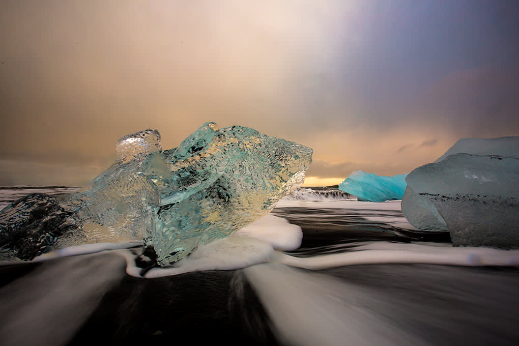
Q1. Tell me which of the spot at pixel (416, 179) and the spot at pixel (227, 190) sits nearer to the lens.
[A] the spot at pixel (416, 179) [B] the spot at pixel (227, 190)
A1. B

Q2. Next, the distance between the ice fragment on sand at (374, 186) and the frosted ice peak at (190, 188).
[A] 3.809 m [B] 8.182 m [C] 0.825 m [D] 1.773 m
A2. A

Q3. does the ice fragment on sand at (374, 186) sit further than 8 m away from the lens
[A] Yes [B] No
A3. B

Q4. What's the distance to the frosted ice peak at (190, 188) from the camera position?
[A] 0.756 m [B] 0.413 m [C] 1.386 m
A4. A

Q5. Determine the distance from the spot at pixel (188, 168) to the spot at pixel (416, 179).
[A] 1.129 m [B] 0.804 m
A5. B

